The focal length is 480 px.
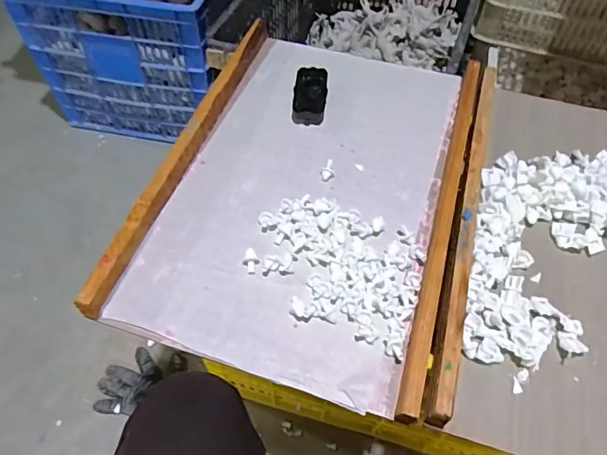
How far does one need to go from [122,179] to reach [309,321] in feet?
2.607

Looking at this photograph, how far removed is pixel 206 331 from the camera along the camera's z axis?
0.575 meters

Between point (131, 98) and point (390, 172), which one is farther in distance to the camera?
point (131, 98)

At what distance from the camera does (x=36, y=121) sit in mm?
1304

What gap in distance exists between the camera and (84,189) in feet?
3.877

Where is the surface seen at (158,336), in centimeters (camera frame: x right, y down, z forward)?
(-17.1, 13.0, 56.8)

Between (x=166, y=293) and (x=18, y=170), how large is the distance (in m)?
0.868

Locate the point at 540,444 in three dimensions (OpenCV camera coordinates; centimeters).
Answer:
(24.7, 22.6, 50.1)

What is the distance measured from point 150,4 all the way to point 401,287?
32.03 inches

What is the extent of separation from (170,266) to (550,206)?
516 mm

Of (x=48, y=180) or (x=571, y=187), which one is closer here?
(x=571, y=187)

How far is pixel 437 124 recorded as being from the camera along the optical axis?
0.757 m

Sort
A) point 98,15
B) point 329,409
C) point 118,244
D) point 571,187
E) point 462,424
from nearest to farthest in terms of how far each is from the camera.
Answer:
1. point 462,424
2. point 118,244
3. point 571,187
4. point 329,409
5. point 98,15

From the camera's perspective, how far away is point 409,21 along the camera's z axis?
3.842 feet

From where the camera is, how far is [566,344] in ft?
1.817

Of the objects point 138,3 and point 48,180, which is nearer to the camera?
point 138,3

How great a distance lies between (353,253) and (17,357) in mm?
742

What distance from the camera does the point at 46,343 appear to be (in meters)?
0.968

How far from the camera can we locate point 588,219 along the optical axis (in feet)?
2.131

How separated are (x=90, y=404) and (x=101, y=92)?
73.2 centimetres

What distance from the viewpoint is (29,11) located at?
102.9 cm

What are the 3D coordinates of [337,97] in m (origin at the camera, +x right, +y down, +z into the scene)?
(0.055, -0.215, 0.791)

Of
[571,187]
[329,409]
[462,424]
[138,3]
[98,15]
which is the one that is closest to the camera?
[462,424]
